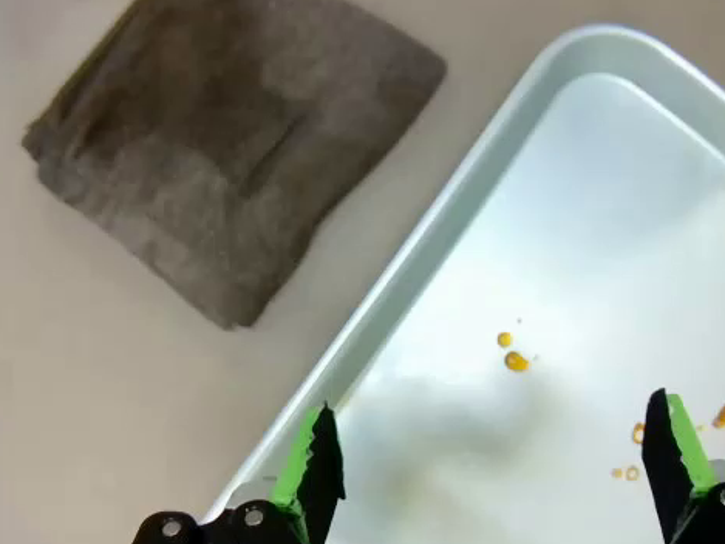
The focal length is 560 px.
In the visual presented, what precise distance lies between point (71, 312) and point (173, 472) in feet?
0.303

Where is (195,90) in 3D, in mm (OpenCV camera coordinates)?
(-82, -88, 257)

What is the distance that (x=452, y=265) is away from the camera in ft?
0.810

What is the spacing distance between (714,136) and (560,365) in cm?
14.3

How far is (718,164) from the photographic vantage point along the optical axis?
24.6 centimetres

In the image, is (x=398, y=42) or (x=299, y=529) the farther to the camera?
(x=398, y=42)

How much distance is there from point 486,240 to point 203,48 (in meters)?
0.168

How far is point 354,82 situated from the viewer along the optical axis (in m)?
0.257

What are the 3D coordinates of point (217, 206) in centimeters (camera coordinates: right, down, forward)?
(-6.6, -2.9, 24.8)

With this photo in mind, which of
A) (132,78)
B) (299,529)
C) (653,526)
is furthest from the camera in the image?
(132,78)

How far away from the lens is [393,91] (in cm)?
25.5

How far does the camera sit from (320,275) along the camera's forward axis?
25.0 centimetres

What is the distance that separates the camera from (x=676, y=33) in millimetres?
257

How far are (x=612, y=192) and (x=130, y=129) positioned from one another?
0.768 ft

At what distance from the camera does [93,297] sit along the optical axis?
255 mm

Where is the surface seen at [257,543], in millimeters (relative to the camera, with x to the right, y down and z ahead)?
(-17, 44, 84)

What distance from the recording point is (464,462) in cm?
23.6

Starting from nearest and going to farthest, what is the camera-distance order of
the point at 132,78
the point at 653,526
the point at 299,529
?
the point at 299,529 < the point at 653,526 < the point at 132,78

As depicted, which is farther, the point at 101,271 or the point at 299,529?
the point at 101,271

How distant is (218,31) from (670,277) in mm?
253

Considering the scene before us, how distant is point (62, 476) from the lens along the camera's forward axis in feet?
0.803

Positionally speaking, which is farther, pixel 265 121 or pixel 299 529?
pixel 265 121

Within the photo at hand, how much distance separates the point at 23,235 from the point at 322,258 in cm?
16.2
